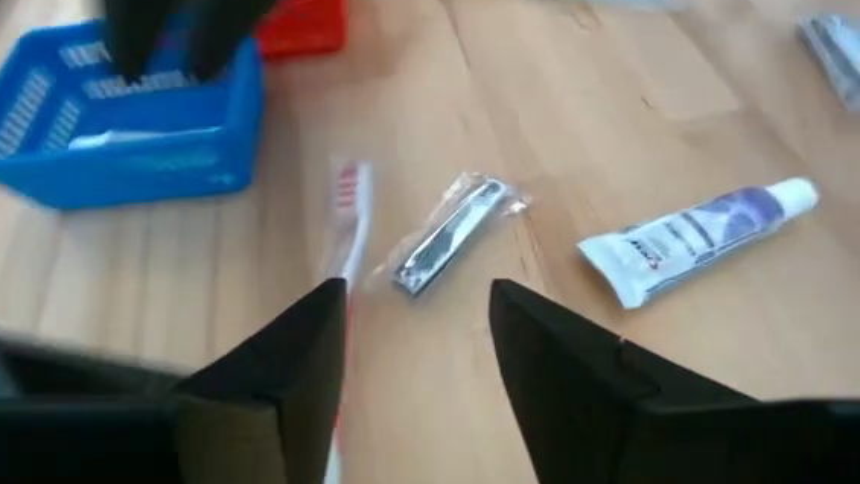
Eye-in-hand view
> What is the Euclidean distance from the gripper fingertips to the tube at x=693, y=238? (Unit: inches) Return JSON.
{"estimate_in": 6.2}
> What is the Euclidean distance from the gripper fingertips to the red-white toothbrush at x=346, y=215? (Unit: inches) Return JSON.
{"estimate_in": 6.1}
